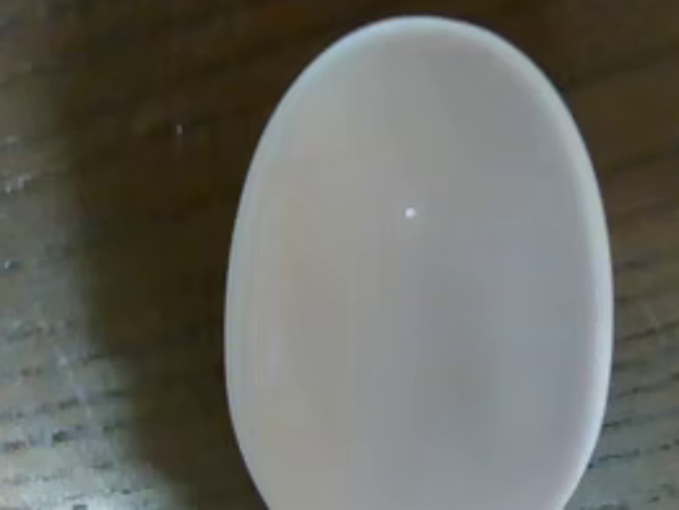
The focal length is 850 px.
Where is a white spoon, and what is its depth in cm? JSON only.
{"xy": [420, 284], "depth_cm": 7.5}
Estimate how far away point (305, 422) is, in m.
0.081
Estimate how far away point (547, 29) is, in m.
0.068
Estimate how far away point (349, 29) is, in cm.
6.9
